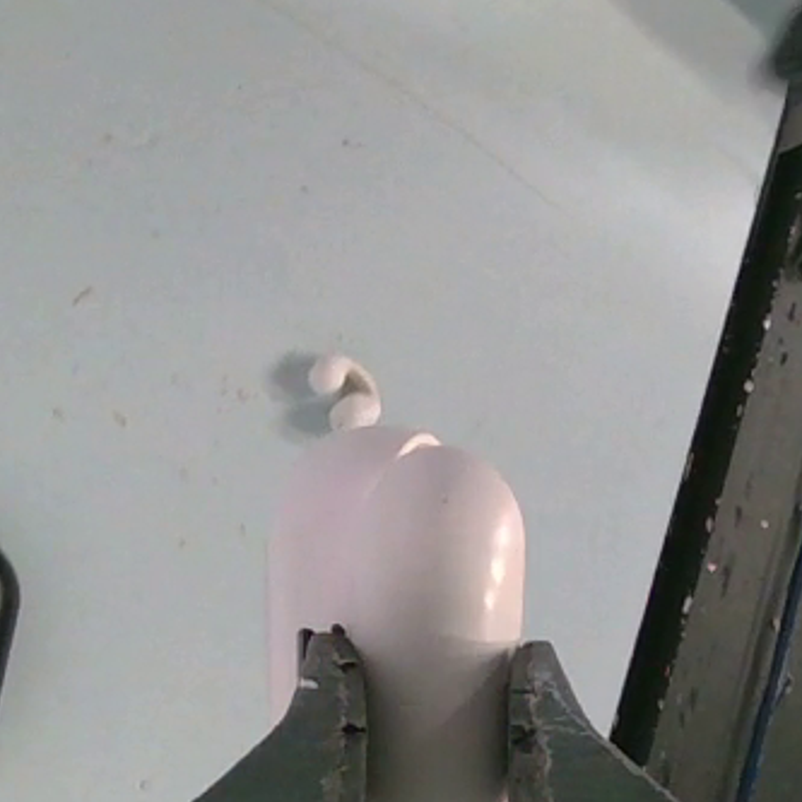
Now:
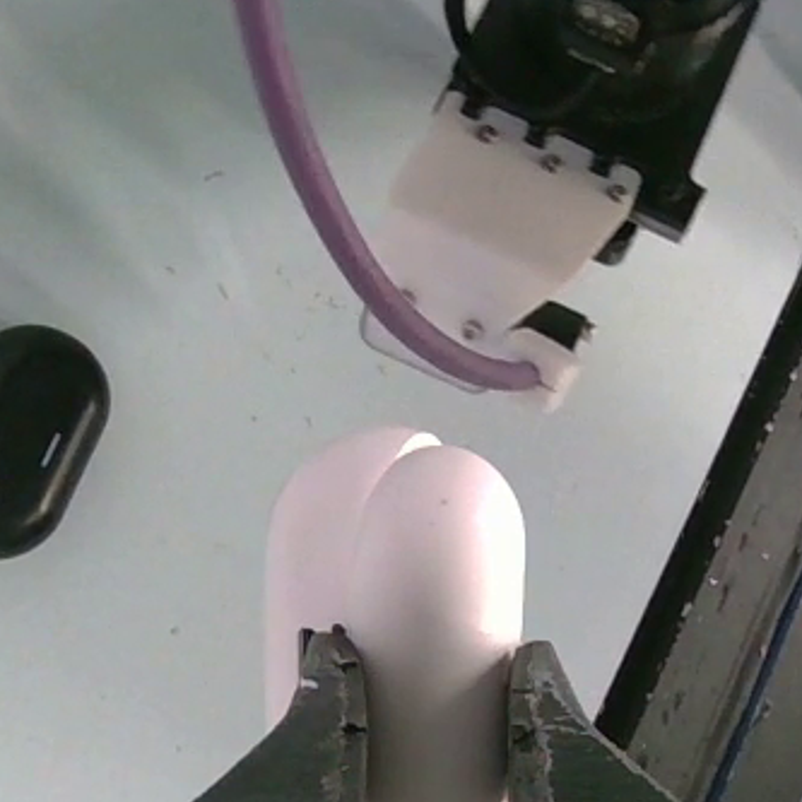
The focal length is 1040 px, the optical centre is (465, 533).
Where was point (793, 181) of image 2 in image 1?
[732, 104]
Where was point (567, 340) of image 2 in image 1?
moved
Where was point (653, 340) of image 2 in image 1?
[605, 330]
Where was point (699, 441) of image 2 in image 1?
[673, 424]
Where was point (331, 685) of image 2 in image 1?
on the gripper
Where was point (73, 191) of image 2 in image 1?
out of view
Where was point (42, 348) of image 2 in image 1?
out of view
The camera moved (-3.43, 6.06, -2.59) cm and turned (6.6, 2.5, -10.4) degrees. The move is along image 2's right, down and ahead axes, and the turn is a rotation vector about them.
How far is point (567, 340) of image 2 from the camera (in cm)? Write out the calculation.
Same point in image 1: it moved, so can't triangulate
Depth ≈ 28.0 cm
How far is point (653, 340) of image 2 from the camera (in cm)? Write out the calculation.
Same point in image 1: (605, 330)
Lens distortion: small
Corrected for the turn = (605, 330) rotated by (-6.6, -2.5, 10.4) degrees = (580, 476)
Parallax in y = 476 − 340 = 136 px
Pixels from centre = 476 − 533 = -57 px
Depth = (focal length × move down − pixels from centre × move ahead) ÷ parallax = (1040 × 6.06 − (-57) × (-2.59)) ÷ 136 = (6302.4 − 147.63) ÷ 136 = 6154.77 ÷ 136 = 45.3 cm
